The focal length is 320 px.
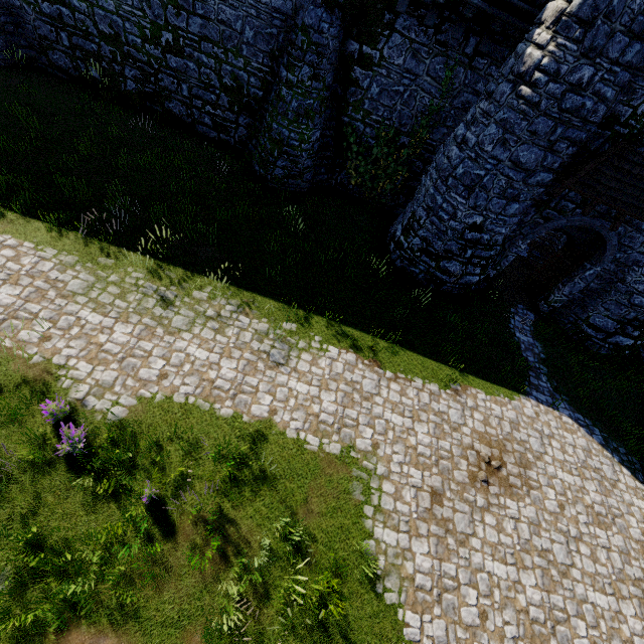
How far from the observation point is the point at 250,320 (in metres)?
9.46

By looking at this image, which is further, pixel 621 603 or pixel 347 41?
pixel 347 41

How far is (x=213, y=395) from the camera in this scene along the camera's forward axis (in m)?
7.82

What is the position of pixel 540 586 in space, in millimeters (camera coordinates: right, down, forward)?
(5084, 6136, 7480)

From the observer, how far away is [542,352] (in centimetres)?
1307

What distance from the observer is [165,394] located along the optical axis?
751cm

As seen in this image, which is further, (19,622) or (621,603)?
(621,603)

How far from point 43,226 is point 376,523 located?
12.0 meters

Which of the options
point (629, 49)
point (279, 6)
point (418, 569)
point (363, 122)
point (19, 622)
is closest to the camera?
point (19, 622)

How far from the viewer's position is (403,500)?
25.2 ft

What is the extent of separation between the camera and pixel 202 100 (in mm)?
13797

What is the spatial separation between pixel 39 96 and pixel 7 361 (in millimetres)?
12225

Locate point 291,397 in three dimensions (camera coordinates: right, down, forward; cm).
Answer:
(-80, 198, 838)

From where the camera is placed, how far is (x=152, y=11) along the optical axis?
11.9 meters

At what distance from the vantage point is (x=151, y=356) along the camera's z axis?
26.1ft

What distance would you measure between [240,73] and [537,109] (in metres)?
10.7

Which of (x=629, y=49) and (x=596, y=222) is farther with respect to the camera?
(x=596, y=222)

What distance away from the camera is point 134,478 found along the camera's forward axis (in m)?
6.39

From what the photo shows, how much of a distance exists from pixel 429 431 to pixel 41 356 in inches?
383

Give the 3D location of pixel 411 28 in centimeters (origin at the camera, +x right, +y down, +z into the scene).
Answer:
(298, -983, 1079)

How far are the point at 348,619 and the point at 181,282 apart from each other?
895 cm

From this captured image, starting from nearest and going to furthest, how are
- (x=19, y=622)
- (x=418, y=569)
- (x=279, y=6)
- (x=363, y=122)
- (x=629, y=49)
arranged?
(x=19, y=622) → (x=418, y=569) → (x=629, y=49) → (x=279, y=6) → (x=363, y=122)

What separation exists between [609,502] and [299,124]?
16.1 m
